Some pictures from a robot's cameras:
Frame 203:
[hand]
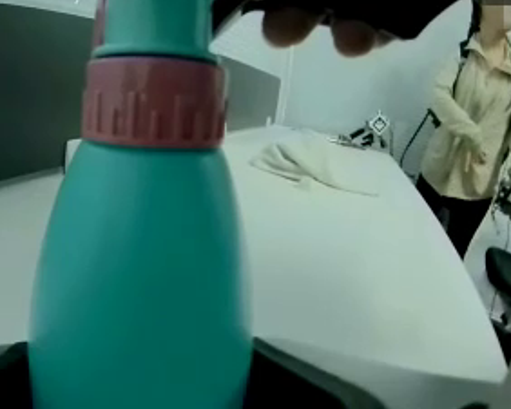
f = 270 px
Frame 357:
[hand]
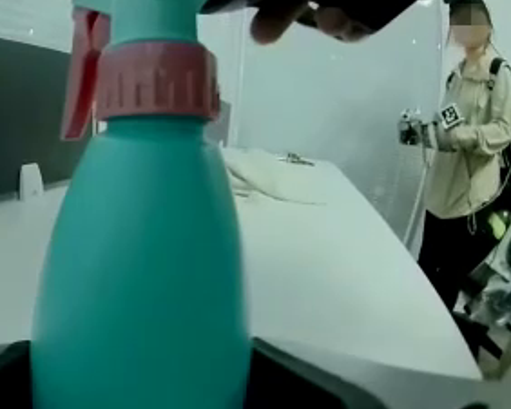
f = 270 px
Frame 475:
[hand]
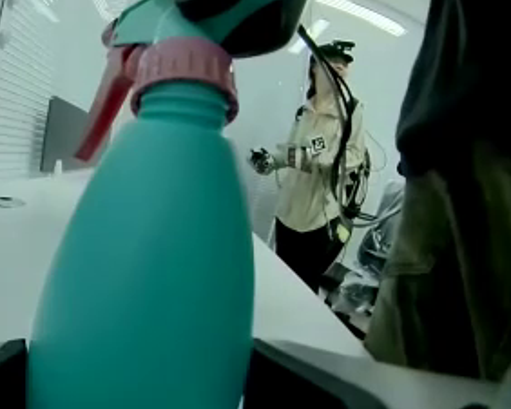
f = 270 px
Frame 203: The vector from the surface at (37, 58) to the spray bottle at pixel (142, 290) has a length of 38.5 cm.
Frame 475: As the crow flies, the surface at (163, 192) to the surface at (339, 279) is 156.8 cm.
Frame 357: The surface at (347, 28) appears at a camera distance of 12.1 cm.
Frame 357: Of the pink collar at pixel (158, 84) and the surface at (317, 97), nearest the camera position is the pink collar at pixel (158, 84).
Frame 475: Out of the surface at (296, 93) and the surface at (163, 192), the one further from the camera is the surface at (296, 93).
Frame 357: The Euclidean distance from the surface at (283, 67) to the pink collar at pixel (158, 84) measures 166.7 cm.
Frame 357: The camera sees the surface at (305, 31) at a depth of 148.2 cm.
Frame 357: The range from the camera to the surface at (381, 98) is 150.7 cm.
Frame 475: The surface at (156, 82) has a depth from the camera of 7.2 cm.
